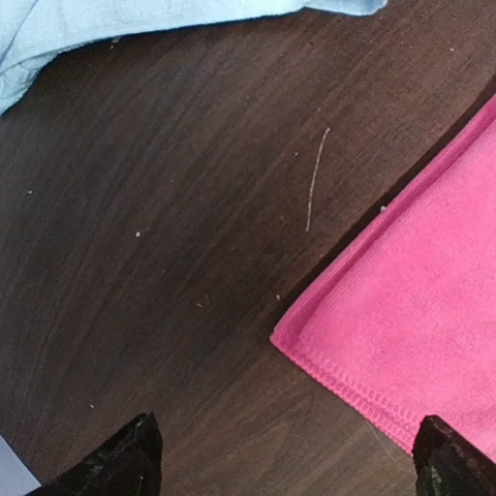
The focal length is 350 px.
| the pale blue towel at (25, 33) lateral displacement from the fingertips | 18.3 cm left. |
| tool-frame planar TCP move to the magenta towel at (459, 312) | 8.3 cm right; 0.0 cm up. |
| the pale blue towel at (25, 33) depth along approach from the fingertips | 14.6 cm. |
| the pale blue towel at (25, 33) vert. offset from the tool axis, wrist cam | 16.3 cm up. |
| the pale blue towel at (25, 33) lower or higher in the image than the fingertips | Higher. |
